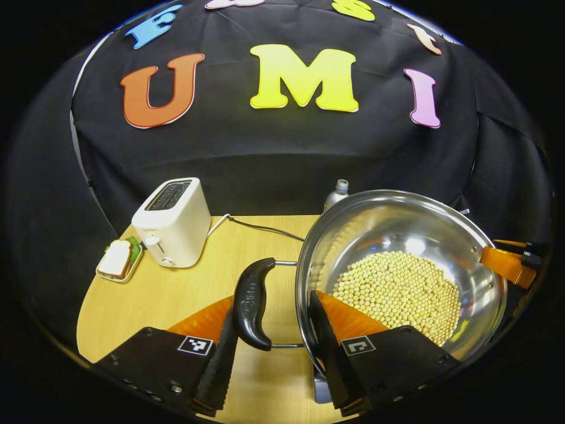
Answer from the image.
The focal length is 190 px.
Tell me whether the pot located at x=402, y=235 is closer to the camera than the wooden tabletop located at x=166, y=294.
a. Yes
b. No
a
